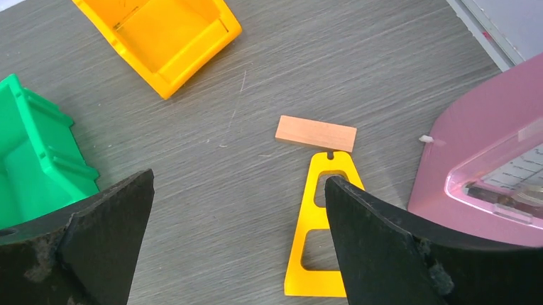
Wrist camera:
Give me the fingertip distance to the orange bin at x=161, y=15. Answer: about 34.8 cm
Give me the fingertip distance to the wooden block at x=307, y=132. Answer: about 16.8 cm
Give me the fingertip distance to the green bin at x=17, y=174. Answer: about 37.2 cm
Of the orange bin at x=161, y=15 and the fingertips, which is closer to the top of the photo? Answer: the orange bin at x=161, y=15
